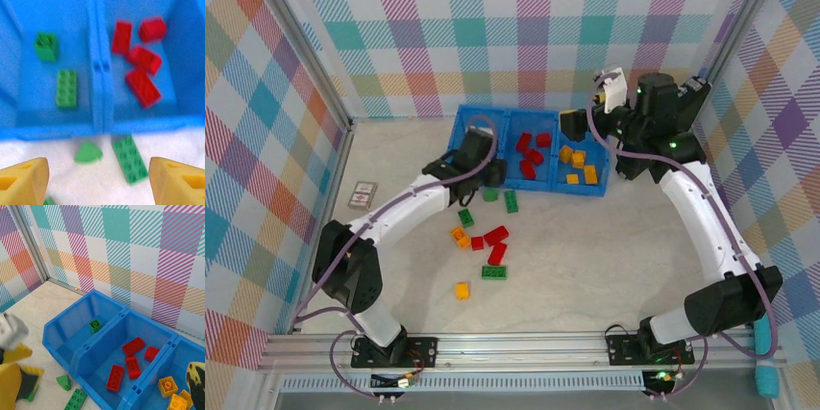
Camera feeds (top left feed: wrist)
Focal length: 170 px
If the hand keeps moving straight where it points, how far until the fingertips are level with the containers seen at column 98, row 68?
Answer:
Approx. 4.7 inches.
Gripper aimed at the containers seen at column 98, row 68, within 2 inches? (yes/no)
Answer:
Yes
